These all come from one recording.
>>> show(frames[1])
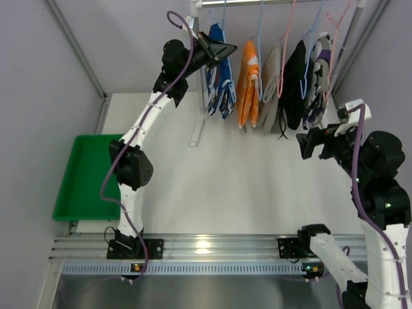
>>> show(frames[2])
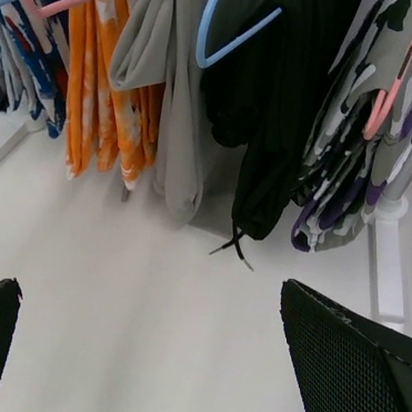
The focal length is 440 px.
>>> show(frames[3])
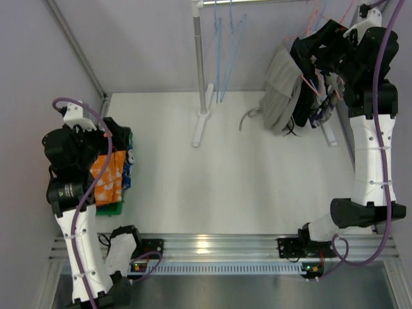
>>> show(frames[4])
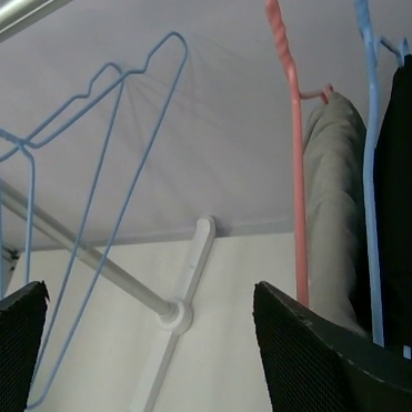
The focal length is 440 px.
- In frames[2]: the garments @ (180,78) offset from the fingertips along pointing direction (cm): 23.6
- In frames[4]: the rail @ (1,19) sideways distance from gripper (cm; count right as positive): -8.5
